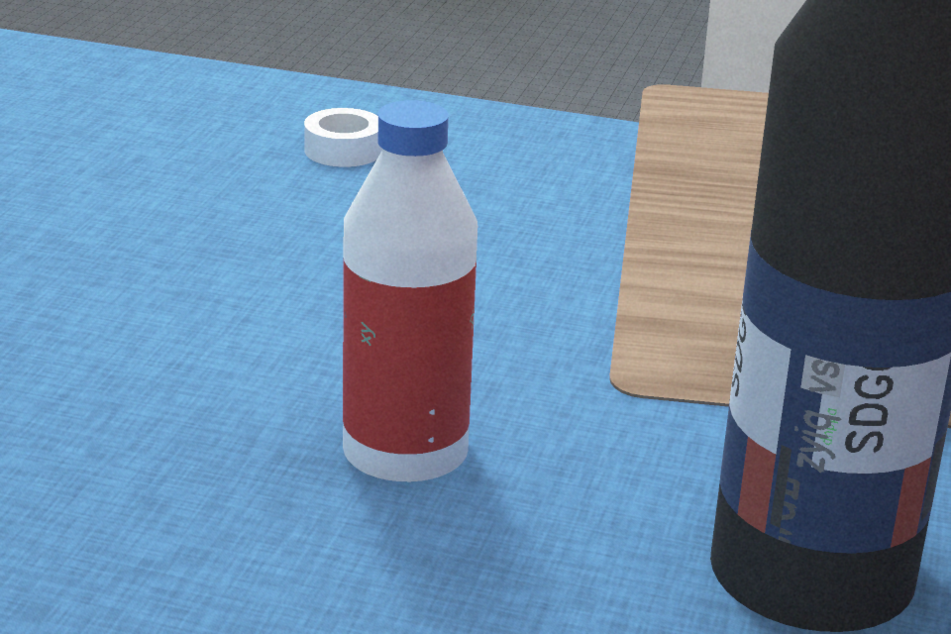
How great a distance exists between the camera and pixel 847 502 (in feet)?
2.307

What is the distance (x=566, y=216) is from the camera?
3.505 feet

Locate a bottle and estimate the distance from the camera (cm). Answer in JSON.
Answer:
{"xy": [408, 304], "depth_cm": 77.3}

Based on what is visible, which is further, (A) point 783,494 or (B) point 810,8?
(A) point 783,494

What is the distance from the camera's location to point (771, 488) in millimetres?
714

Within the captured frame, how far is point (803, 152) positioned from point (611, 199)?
0.445 meters

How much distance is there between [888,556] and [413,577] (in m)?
0.196

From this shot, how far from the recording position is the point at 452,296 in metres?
0.779

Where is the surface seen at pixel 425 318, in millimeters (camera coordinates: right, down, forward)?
(-22, 1, 777)

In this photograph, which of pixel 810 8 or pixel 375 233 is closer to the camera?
pixel 810 8

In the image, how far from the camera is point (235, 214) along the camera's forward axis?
1054mm

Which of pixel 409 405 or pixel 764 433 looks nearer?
pixel 764 433

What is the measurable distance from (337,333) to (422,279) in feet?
0.577

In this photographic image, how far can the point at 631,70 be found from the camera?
3859 mm

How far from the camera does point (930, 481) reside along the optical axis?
0.719 metres

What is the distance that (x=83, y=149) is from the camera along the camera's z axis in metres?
1.127

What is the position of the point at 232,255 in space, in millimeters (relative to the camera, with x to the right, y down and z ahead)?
(-137, -35, 1008)

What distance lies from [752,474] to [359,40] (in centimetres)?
333.0
